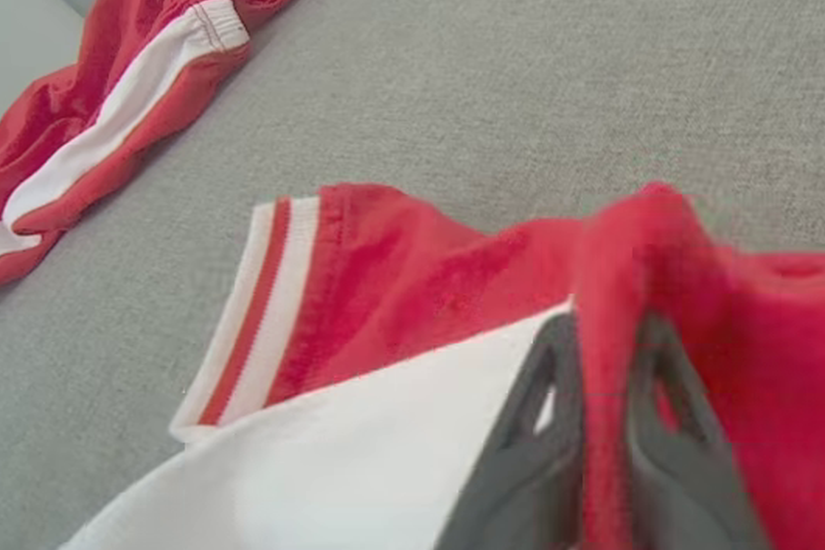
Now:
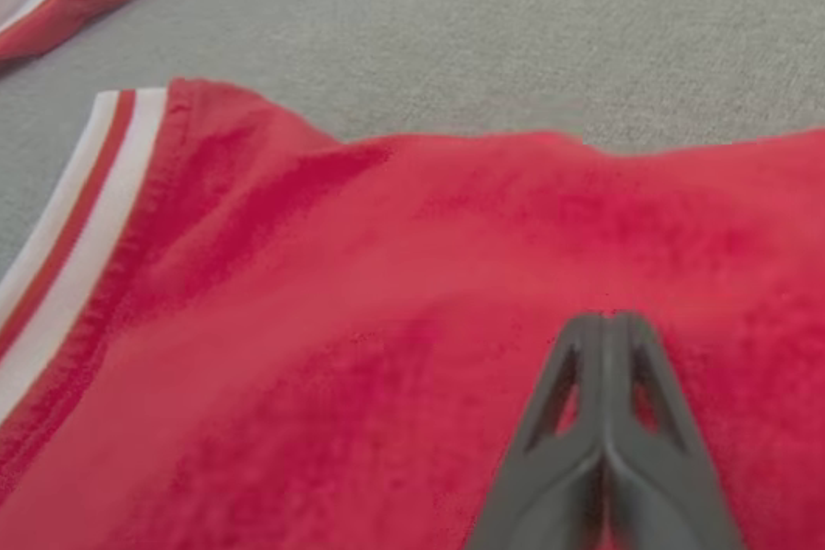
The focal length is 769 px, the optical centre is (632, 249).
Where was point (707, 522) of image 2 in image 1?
on the gripper
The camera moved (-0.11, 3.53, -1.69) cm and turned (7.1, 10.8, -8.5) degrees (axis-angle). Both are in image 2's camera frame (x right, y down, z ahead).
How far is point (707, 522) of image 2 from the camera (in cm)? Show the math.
Match in image 1: it moves with the camera, so can't triangulate
Depth by eye ≈ 6.8 cm
